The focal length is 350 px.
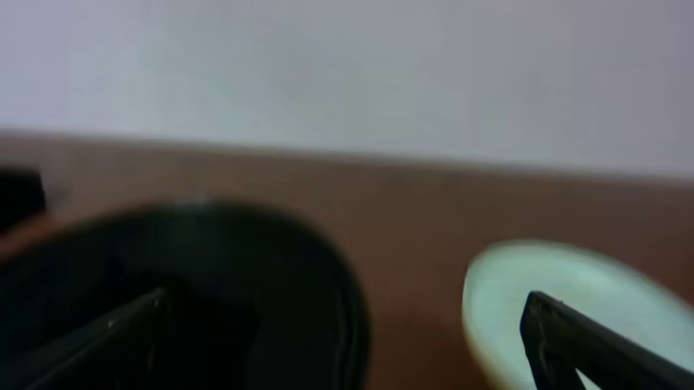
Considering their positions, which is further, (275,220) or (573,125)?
(573,125)

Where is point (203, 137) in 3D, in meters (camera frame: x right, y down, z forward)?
(-0.256, -0.103, 0.640)

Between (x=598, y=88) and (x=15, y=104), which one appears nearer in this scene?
(x=598, y=88)

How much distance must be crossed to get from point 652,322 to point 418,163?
361mm

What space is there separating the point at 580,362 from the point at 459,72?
0.523 m

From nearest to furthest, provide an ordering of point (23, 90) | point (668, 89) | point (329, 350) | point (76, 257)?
1. point (329, 350)
2. point (76, 257)
3. point (668, 89)
4. point (23, 90)

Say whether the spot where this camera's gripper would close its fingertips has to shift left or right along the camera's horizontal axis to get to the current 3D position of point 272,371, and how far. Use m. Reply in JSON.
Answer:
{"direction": "left", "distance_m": 0.053}

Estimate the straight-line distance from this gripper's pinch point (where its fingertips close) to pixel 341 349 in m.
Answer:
0.199

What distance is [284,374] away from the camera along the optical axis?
257mm

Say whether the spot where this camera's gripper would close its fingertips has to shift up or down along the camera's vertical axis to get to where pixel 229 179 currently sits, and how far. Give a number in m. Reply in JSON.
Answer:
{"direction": "up", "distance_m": 0.056}

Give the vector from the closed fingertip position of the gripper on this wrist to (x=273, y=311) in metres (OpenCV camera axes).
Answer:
(-0.061, 0.068, 0.213)

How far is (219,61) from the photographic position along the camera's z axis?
0.568m

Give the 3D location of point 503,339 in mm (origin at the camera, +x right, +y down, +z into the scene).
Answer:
(130, 118, 283)

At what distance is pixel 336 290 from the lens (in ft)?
1.072

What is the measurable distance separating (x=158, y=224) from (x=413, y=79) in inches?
16.14

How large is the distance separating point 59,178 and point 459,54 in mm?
618

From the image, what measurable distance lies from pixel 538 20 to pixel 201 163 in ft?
1.783

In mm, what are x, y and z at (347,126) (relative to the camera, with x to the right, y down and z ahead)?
(6, -113, 592)

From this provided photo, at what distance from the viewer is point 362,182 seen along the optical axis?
0.523 meters

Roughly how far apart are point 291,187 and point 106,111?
1.364 ft

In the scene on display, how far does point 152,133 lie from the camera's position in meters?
0.654

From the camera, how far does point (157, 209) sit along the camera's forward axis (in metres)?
0.438

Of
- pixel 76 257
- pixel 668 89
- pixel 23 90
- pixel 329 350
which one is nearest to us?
pixel 329 350

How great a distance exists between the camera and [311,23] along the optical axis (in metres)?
0.522

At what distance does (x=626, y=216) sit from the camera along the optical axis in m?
0.460

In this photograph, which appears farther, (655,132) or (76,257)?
(655,132)

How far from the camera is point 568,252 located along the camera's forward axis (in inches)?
13.74
